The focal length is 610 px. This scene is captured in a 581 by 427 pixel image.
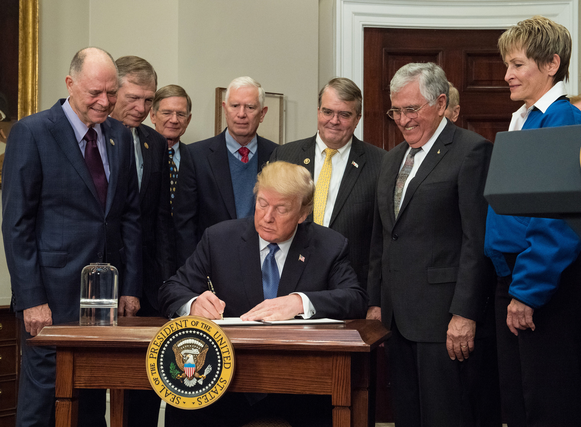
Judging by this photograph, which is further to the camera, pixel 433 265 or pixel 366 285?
pixel 366 285

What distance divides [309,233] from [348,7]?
2.84 meters

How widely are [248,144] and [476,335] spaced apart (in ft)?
5.40

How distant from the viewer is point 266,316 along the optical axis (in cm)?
206

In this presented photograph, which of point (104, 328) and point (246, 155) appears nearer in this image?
point (104, 328)

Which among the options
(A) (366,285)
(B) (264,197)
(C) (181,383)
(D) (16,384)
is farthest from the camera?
(D) (16,384)

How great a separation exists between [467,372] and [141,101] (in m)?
2.07

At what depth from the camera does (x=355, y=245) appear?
9.97 ft

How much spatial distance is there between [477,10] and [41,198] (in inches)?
145

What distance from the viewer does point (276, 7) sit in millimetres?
4539

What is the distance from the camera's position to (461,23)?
4.80m

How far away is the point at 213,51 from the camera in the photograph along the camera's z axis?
441cm

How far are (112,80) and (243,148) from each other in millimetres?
933

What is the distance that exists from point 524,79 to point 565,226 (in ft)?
2.02

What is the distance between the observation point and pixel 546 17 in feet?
15.6

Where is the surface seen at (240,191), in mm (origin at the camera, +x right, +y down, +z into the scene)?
(-273, -122, 3336)

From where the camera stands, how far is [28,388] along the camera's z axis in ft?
8.26

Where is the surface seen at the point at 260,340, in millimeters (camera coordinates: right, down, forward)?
(-85, 363, 1757)

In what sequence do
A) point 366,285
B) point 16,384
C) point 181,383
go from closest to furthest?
point 181,383 → point 366,285 → point 16,384

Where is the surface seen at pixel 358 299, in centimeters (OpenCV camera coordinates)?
(26, 33, 233)

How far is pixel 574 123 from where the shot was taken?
7.09ft

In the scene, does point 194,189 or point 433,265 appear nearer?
point 433,265

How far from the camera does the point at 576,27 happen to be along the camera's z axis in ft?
15.4
